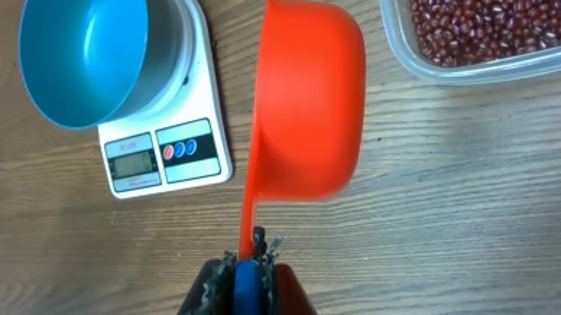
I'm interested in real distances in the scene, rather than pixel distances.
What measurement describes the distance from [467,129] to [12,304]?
59.6cm

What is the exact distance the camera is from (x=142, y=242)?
0.511 m

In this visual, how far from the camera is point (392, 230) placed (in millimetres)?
390

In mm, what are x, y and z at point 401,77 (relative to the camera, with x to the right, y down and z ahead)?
(97, -65, 379)

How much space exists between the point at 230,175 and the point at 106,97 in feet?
0.492

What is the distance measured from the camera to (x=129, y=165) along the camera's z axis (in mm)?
490

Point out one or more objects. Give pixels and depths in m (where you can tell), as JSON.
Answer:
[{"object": "clear tub", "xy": [396, 18]}, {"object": "white scale", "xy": [166, 152], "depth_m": 0.466}, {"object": "orange-red scoop", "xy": [308, 96]}, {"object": "blue bowl", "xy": [86, 31], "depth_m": 0.472}]

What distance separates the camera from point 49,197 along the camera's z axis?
0.576 metres

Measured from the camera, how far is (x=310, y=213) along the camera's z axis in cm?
42.1

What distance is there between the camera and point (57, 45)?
461 millimetres

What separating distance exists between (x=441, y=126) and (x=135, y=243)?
1.117 ft

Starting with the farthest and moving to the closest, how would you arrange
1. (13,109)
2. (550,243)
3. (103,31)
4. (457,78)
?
1. (13,109)
2. (103,31)
3. (550,243)
4. (457,78)

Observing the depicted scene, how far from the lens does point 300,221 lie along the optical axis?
426mm

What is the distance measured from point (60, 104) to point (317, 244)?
275mm

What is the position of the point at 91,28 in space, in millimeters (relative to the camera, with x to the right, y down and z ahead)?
(-197, -135, 471)

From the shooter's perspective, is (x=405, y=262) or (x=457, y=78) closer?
(x=457, y=78)

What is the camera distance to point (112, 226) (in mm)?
530

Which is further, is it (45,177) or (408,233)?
(45,177)
